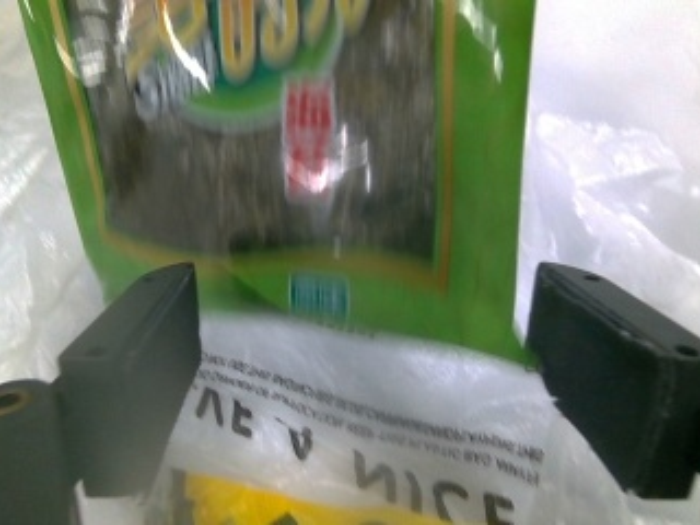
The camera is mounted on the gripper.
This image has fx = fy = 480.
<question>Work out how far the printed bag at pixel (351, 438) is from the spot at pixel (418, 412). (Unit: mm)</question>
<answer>That's roughly 23 millimeters.</answer>
